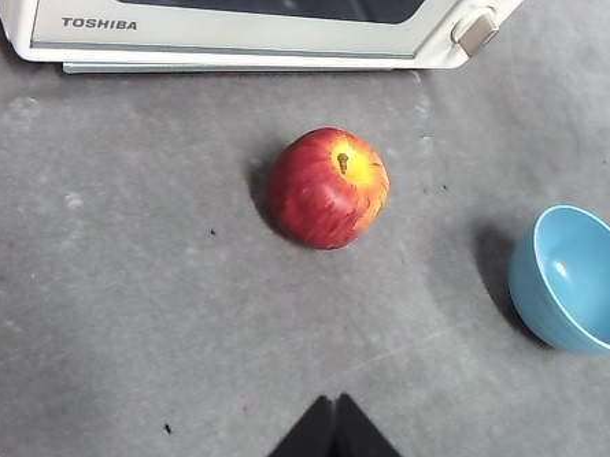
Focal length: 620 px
What's the distance between the apple at (328, 188) and the empty blue bowl at (581, 279)? I need it in centimetres.
Answer: 26.8 cm
depth of the apple at (328, 188)
I need it in centimetres.
Answer: 37.2 cm
What's the z-distance of the empty blue bowl at (581, 279) from the camera? I need it in centimetres.
Answer: 51.2 cm
How far away does point (106, 411) sit from the point where this was shot? I need it in centimetres.
Answer: 30.8 cm
